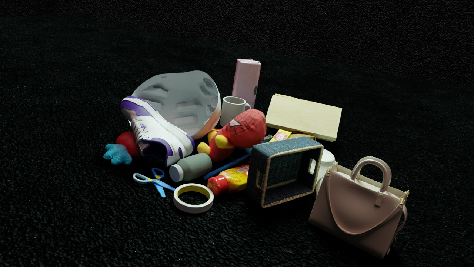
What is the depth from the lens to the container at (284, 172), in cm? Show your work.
Edge pixels: (248, 169), (319, 169)
True size parallel to the image plane: about 17.9 cm
Apparent size = 319 - 248 = 71 px
Focal length: about 340 px
Depth = focal length * true size / apparent size = 340 * 17.9 / 71 = 85.7 cm
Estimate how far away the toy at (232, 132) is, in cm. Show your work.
Edge pixels: (199, 153), (263, 114)
True size parallel to the image plane: about 21.4 cm
Apparent size = sqrt((263 - 199)^2 + (153 - 114)^2) = 75 px
Depth = focal length * true size / apparent size = 340 * 21.4 / 75 = 97.0 cm
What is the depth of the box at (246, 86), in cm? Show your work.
Edge pixels: (259, 61), (251, 108)
True size parallel to the image plane: about 18.2 cm
Apparent size = sqrt((259 - 251)^2 + (108 - 61)^2) = 48 px
Depth = focal length * true size / apparent size = 340 * 18.2 / 48 = 128.9 cm
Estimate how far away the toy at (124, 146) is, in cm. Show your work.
Edge pixels: (103, 157), (134, 135)
True size parallel to the image plane: about 10.4 cm
Apparent size = sqrt((134 - 103)^2 + (157 - 135)^2) = 38 px
Depth = focal length * true size / apparent size = 340 * 10.4 / 38 = 93.1 cm
